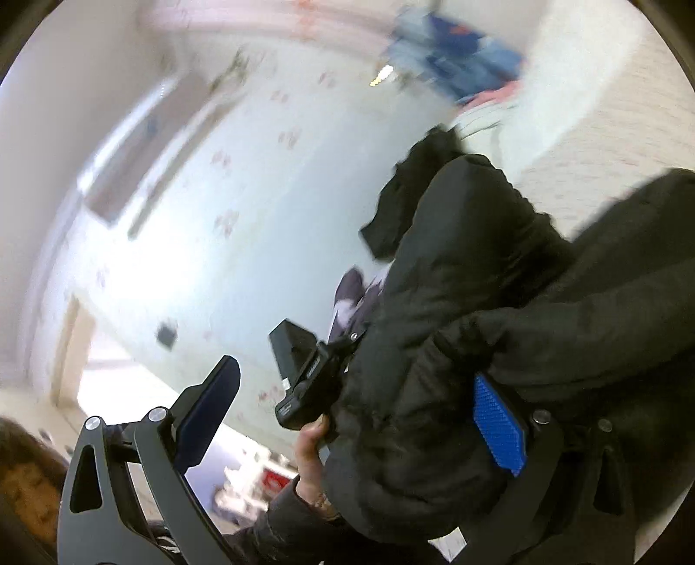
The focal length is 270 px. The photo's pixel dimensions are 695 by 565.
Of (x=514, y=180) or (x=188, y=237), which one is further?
(x=188, y=237)

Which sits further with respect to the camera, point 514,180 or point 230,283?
point 230,283

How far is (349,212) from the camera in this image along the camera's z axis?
1.141m

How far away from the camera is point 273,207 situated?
1.120 metres

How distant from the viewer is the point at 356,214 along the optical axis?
45.00 inches

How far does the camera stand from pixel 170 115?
1.080 metres

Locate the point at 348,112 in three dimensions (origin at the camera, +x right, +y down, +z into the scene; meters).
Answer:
(0.023, -0.905, 1.204)

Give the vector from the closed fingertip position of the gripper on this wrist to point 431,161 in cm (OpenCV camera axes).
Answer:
(25.0, -38.9, 55.9)

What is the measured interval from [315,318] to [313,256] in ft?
0.841

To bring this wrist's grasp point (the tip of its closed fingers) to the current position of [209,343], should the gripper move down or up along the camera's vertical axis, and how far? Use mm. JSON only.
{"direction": "down", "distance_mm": 214}

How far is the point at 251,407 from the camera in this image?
99.0cm

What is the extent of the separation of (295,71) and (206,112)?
554 millimetres

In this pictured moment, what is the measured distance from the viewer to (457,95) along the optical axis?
2.364 feet

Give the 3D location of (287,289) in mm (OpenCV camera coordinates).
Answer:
(-230, 22, 1070)

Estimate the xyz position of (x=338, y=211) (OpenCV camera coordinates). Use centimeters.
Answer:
(-2.6, -31.4, 113.7)

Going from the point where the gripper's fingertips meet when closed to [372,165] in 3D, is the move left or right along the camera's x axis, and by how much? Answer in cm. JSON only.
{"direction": "right", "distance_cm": 13.2}

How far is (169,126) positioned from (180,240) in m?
0.741

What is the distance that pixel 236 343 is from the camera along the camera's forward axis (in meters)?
1.021

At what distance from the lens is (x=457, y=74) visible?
64.9cm

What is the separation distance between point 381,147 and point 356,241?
521 millimetres

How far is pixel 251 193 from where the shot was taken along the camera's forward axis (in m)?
1.123

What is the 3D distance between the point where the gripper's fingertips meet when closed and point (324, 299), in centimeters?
95.0

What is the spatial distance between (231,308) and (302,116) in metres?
1.019

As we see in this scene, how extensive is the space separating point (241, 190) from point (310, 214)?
0.356 meters
